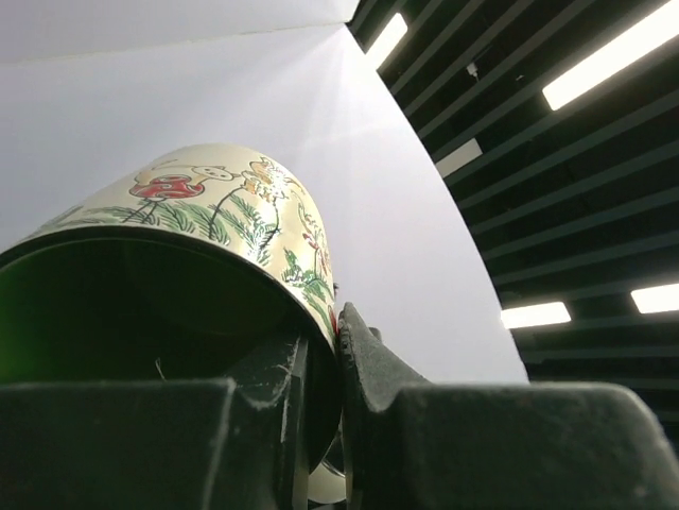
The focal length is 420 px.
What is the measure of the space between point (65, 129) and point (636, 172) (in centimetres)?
230.7

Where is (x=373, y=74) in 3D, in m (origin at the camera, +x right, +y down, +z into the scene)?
(0.087, -0.378, 0.858)

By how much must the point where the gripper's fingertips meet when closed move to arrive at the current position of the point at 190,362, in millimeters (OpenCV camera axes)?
(-55, 23, 18)

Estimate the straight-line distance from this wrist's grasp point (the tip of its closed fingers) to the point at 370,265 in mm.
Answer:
557

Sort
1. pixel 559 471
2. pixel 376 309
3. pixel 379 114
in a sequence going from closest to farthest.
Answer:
pixel 559 471
pixel 376 309
pixel 379 114

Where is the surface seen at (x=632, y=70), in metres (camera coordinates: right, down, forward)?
(1.349, -0.837, 1.842)

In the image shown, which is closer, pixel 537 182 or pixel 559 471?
pixel 559 471

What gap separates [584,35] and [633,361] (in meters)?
1.71

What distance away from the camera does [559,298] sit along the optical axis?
7.965ft

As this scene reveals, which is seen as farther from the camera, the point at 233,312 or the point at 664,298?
the point at 664,298

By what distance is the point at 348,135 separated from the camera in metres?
0.77

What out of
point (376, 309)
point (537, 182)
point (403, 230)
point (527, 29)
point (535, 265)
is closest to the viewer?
point (376, 309)

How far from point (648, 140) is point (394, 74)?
1.88 meters

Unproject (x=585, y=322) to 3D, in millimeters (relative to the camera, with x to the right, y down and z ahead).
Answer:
(1436, 366, 2337)

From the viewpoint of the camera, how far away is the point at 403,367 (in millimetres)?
88

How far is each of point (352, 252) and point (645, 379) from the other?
231.9 cm

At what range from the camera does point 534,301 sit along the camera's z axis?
2.59 meters

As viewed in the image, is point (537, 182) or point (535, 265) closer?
point (537, 182)

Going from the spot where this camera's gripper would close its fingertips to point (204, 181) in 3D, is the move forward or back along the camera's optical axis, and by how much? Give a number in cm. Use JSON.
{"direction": "back", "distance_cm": 3.1}

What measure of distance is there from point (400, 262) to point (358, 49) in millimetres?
472

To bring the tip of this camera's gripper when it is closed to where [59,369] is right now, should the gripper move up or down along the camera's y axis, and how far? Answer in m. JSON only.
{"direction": "down", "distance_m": 0.018}

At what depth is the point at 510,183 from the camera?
8.358 feet

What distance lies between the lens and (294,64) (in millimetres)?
782

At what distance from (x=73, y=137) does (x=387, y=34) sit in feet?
9.54

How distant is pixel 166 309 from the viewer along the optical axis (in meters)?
0.17

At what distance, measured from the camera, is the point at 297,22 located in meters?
0.81

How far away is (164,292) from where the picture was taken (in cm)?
17.1
